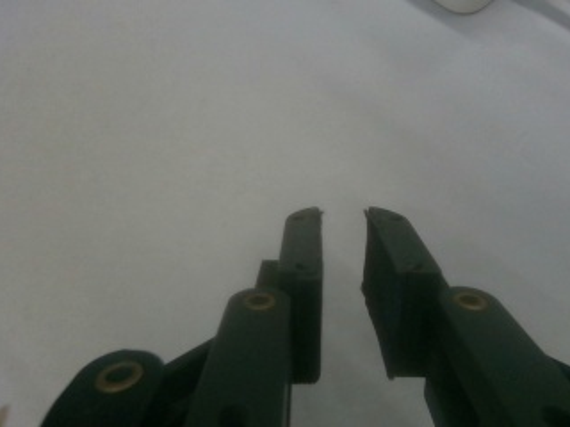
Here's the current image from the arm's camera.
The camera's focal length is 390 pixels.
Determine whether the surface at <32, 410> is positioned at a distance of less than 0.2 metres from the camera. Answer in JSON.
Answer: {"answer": true}
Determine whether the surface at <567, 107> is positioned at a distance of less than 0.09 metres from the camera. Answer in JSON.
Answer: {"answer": false}
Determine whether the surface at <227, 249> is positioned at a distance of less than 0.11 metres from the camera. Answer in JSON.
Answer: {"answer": false}
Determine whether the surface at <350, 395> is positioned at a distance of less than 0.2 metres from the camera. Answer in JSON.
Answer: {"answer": true}
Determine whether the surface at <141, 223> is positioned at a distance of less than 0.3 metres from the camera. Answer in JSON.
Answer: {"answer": true}
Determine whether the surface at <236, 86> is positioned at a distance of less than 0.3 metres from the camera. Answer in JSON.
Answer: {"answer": true}
